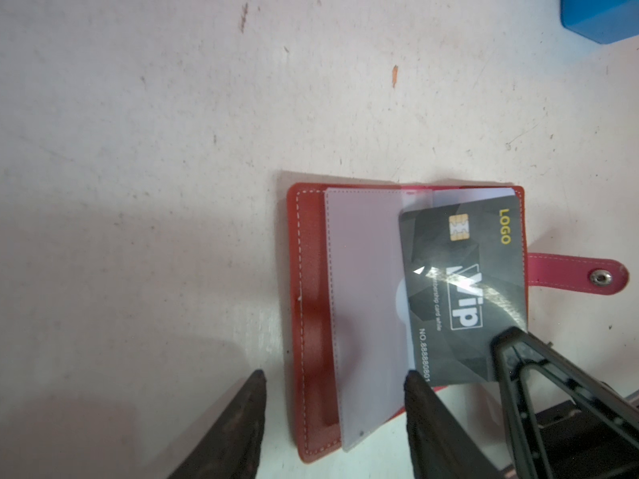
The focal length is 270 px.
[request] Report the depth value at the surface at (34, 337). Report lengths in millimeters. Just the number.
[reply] 79
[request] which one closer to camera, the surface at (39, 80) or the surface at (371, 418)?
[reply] surface at (39, 80)
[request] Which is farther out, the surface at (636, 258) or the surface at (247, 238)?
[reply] surface at (636, 258)
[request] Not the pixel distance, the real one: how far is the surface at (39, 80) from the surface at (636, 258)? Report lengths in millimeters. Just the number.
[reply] 449
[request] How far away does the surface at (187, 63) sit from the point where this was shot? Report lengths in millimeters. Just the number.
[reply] 89
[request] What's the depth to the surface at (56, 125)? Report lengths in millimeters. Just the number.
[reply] 78
